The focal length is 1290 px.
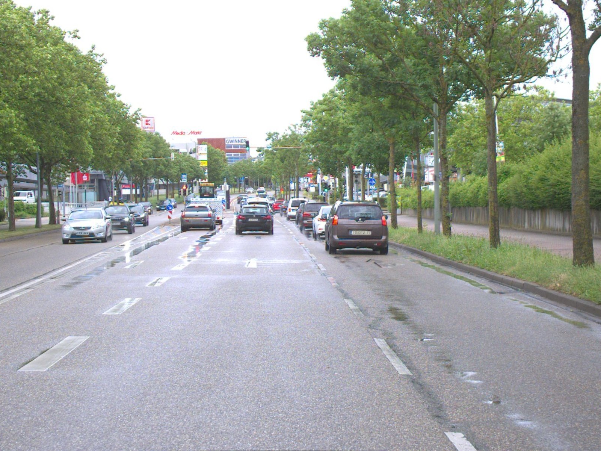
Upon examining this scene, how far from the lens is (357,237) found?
3811cm

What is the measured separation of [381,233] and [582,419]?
28.6 meters

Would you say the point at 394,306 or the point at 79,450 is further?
the point at 394,306

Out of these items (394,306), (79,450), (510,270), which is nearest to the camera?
(79,450)

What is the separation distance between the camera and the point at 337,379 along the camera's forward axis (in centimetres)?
1127

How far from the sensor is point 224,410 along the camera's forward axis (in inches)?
374

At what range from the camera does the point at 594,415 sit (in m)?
9.54

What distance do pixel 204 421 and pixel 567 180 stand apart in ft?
128

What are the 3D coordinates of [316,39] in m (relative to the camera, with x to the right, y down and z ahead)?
(0.51, -5.70, 39.62)

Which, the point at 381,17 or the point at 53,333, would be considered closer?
the point at 53,333

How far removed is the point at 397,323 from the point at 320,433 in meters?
8.24

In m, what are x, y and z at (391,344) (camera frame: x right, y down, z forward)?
(1.00, 1.31, 14.27)

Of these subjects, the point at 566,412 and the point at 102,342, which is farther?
the point at 102,342

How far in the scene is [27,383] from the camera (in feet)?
35.9

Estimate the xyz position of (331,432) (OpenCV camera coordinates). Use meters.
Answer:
(0.21, 1.39, 8.67)

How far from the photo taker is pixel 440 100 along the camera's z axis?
38985mm

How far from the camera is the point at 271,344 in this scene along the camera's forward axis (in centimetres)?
1391

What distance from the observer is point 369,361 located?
497 inches

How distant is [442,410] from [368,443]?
1541mm

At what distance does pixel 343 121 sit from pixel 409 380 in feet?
197

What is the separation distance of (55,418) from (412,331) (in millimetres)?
7222

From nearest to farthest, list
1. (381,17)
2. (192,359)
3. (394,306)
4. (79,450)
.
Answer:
(79,450)
(192,359)
(394,306)
(381,17)

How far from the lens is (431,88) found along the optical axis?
39.5 meters
